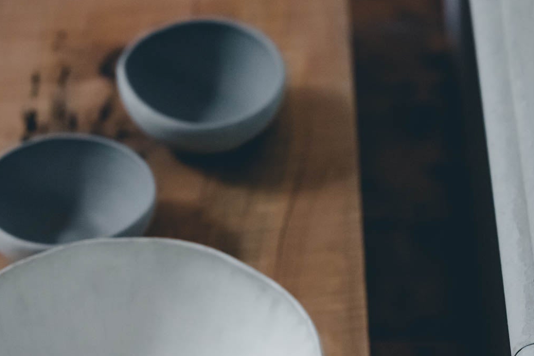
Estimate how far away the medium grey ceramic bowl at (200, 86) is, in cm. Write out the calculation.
Endpoints: (116, 85), (285, 85)
Real span: about 20.3 cm
Span in pixels = 285 - 116 = 169 px
Focal length: about 970 px
Depth = focal length * real span / span in pixels = 970 * 20.3 / 169 = 116.5 cm
